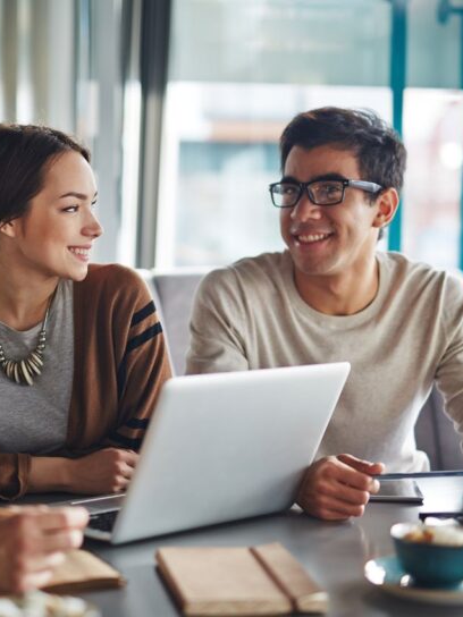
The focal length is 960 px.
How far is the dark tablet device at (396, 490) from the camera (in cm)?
143.4
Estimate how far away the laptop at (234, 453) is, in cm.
121.1
